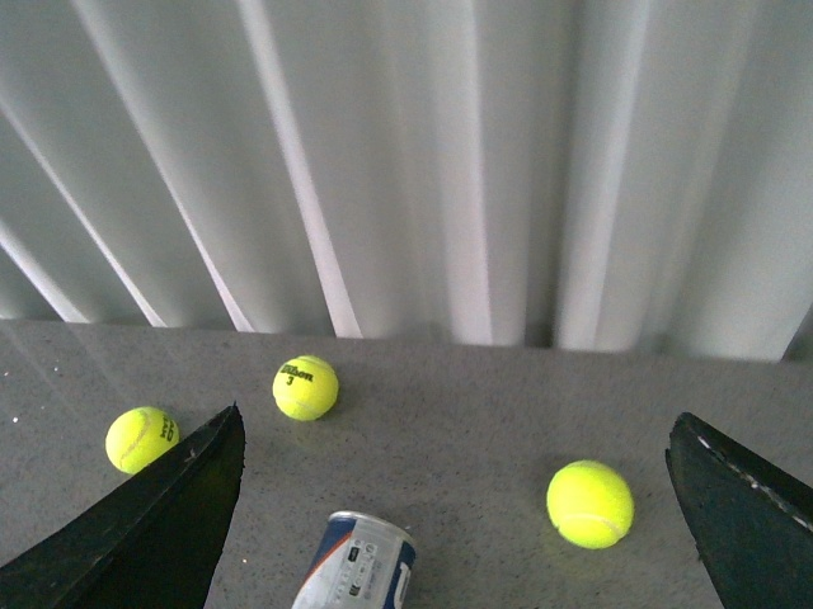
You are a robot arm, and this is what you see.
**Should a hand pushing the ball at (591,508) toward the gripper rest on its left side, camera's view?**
no

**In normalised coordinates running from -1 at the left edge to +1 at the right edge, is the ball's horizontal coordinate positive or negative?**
positive

